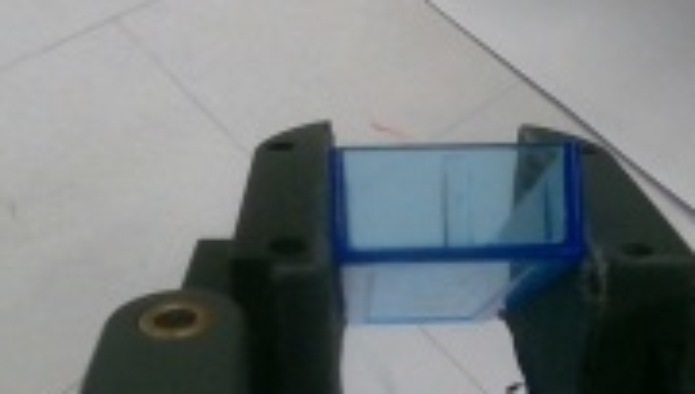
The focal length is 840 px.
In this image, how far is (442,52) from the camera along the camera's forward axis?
0.918 ft

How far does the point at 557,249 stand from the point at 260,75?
0.176m

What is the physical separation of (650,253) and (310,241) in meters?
0.037

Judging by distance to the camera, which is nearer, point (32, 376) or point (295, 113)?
point (32, 376)

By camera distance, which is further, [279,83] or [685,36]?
[685,36]

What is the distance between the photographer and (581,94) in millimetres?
279

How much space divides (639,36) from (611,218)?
22.5 centimetres

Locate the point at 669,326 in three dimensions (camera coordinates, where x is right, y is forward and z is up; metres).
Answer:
(0.035, 0.089, -0.014)

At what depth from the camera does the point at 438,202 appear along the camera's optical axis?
10.1cm

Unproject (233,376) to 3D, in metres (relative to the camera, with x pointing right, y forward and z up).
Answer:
(-0.010, 0.072, -0.016)

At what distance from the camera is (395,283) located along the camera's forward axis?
104 millimetres

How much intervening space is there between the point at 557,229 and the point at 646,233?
0.40 inches

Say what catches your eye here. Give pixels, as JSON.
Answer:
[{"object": "clear blue plastic cap", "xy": [449, 202]}]

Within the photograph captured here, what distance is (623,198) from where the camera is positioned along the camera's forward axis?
3.99 inches

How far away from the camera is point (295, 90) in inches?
10.13

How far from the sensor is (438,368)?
0.693 ft

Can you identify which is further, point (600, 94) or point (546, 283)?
point (600, 94)

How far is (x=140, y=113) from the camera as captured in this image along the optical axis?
0.793 feet
